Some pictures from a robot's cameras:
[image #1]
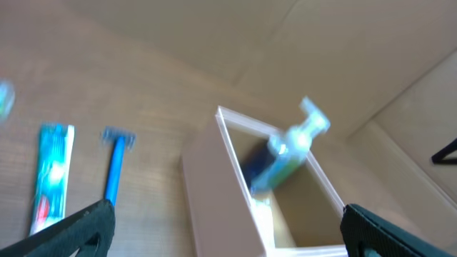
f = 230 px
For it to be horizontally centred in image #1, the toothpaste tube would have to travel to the right.
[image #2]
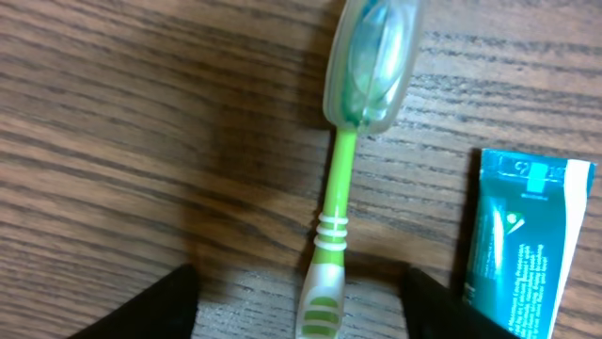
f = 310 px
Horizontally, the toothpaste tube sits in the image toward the right.
